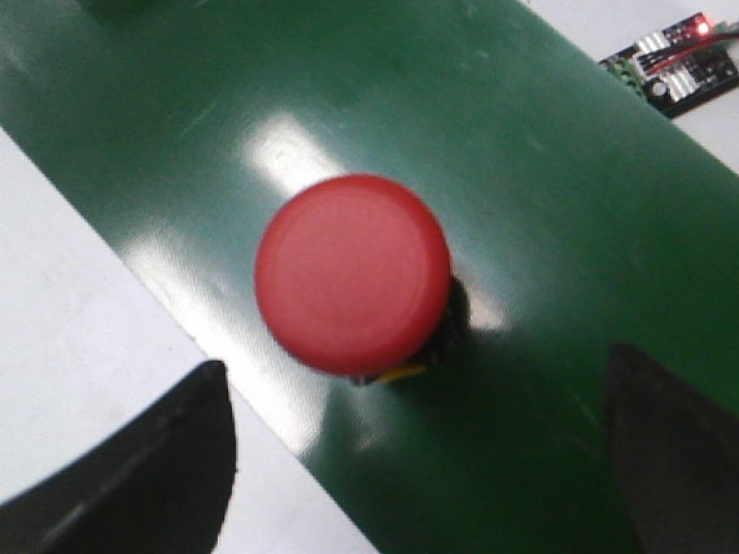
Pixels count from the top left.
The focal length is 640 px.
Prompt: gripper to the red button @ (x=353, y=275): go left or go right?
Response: Left

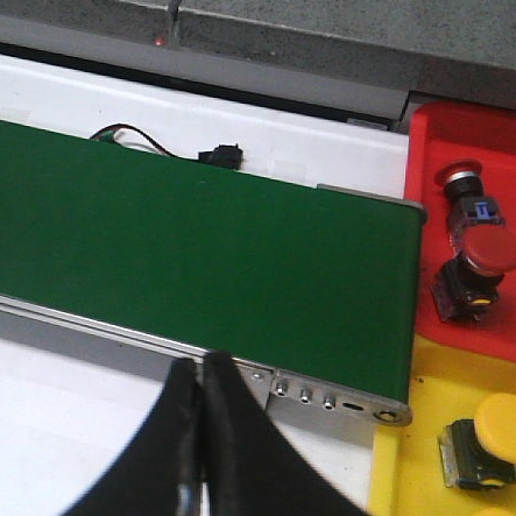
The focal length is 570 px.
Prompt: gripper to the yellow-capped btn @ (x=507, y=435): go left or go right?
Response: Right

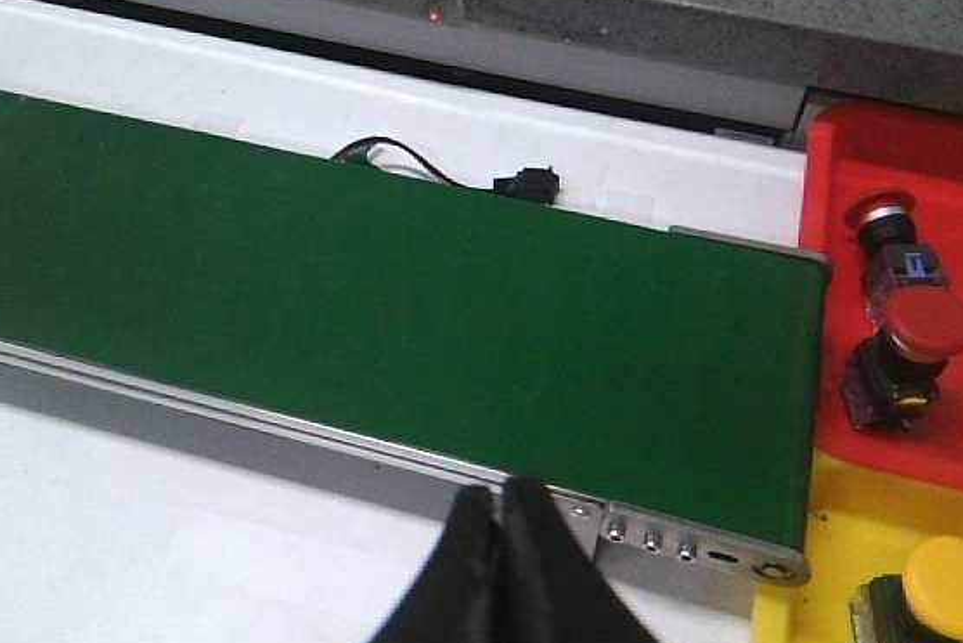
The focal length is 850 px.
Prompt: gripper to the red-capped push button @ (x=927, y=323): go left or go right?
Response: Right

